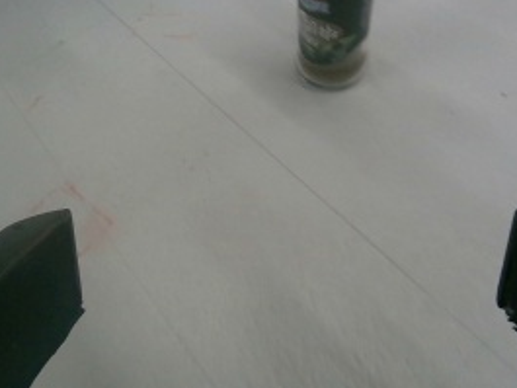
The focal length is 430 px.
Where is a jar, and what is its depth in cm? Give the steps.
Position in the image: (336, 24)
Opposite edges: (299, 27), (369, 27)
Size in pixels = 369 - 299 = 70 px
Physical size ≈ 3.5 cm
Distance = focal length · physical size / size in pixels = 430 · 3.5 / 70 = 21.5 cm
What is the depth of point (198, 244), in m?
0.20
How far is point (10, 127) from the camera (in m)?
0.26
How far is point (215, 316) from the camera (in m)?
0.18
